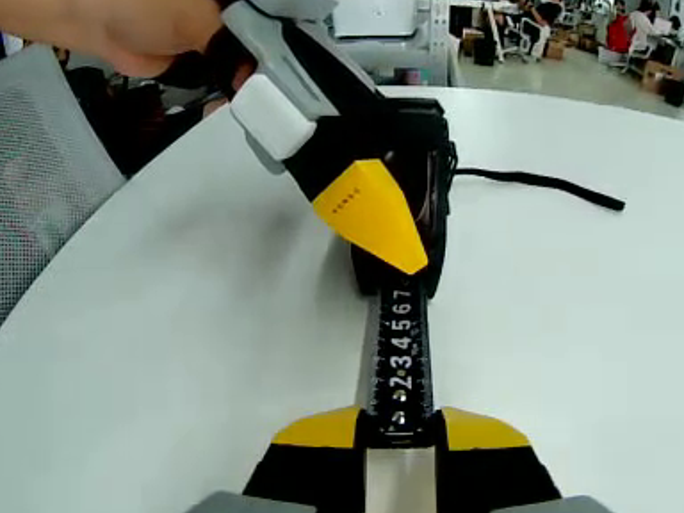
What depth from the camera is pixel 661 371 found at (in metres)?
0.13

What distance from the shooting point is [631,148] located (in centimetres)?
30.6

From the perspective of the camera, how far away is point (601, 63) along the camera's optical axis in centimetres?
355.9

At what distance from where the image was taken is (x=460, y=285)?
0.19 metres

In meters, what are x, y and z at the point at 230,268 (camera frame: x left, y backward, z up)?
(0.069, -0.225, -0.008)

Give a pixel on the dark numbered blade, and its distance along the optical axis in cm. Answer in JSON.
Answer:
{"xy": [399, 353], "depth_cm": 13.7}

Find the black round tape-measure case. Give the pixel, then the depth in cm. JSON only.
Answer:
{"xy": [407, 175], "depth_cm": 17.0}

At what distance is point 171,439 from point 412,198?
0.16 metres

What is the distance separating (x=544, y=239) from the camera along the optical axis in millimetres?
213

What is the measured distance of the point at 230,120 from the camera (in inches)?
17.14

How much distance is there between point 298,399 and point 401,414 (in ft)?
0.18

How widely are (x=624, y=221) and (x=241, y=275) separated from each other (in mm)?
265

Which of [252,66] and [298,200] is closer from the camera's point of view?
[252,66]

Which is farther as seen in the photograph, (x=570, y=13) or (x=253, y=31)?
(x=570, y=13)

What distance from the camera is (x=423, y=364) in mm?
133

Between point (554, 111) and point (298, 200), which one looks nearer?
point (298, 200)

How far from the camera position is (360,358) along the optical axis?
6.58 inches

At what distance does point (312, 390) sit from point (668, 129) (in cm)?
55.3

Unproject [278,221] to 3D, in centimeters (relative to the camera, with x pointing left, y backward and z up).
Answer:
(4.4, -25.6, 2.3)
